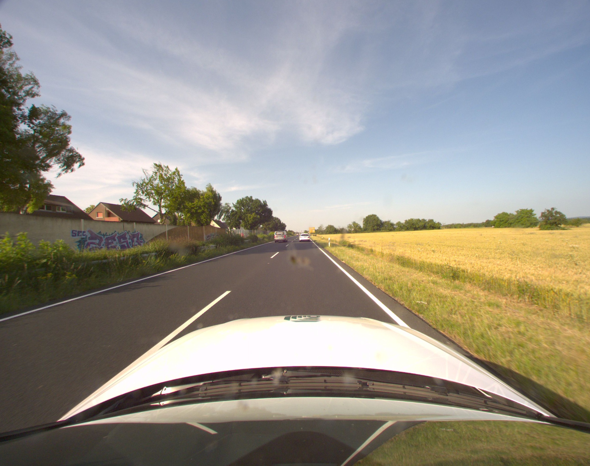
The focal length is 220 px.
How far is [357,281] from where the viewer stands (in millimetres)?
6850

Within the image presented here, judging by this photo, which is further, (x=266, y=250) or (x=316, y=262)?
(x=266, y=250)

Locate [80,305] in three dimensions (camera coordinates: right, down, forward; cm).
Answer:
(-488, 164, 493)

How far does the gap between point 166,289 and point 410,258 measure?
1355 centimetres

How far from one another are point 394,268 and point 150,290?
28.7ft

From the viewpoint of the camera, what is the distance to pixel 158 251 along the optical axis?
1085cm

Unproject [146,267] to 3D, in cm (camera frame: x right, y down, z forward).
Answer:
(-620, 146, 898)

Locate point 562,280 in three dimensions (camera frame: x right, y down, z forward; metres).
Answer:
(8.41, 1.54, 7.05)

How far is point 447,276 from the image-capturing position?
32.6 ft

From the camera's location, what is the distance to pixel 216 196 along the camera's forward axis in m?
55.7

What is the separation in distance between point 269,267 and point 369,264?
467 cm

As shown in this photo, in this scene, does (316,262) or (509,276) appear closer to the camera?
(509,276)

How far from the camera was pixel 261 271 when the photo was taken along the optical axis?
8.91 meters

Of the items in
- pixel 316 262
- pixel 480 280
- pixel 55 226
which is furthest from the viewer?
pixel 55 226

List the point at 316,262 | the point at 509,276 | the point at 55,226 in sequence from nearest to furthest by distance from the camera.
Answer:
the point at 509,276, the point at 316,262, the point at 55,226

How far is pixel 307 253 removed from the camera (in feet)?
53.5

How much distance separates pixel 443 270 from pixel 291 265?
7234 mm

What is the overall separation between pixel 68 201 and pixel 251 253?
155 ft

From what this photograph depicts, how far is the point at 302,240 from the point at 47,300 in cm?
3143

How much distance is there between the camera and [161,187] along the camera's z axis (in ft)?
123

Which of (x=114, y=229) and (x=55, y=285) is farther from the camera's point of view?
(x=114, y=229)

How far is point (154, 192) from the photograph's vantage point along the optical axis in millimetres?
36532

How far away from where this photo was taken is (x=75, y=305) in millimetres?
4941
